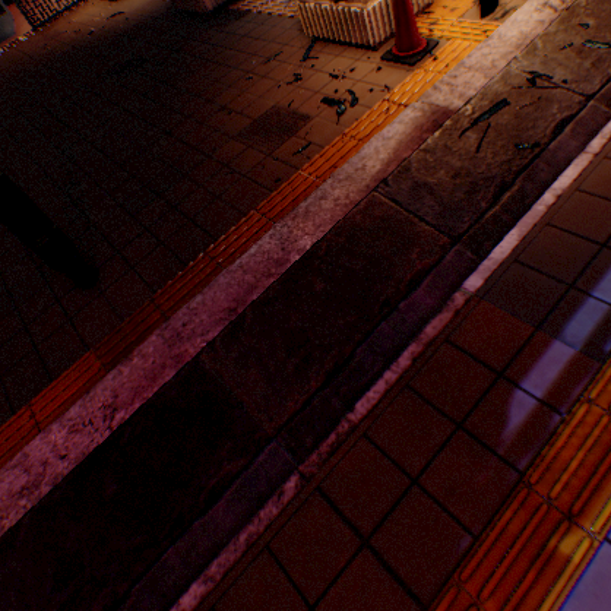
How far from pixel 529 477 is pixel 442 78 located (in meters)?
3.01

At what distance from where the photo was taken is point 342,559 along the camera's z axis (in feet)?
7.51

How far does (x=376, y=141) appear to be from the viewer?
3484 mm

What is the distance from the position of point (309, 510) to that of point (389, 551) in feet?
1.35

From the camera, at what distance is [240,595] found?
2.34 metres

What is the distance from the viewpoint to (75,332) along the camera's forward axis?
3.40 m

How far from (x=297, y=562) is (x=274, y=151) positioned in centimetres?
298

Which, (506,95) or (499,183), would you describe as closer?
(499,183)

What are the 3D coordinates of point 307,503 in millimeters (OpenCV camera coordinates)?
(6, 950, 2462)

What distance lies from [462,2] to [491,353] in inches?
150

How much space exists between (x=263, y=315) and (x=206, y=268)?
2.28 feet

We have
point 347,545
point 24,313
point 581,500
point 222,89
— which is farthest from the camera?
point 222,89

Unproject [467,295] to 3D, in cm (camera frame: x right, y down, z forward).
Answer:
(95, -7, 281)

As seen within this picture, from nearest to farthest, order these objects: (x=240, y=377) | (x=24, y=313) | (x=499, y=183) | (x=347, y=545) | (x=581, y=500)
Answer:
1. (x=581, y=500)
2. (x=347, y=545)
3. (x=240, y=377)
4. (x=499, y=183)
5. (x=24, y=313)

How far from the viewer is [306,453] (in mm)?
2608

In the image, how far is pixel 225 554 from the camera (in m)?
2.45

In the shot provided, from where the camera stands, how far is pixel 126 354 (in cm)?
312

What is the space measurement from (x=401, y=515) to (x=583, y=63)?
137 inches

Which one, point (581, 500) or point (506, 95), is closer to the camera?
point (581, 500)

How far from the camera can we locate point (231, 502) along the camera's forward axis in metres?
2.55

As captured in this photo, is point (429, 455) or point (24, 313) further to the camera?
point (24, 313)

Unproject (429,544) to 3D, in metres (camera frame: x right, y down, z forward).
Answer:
(0.53, 1.02, 2.22)

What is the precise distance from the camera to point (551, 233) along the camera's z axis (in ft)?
9.39
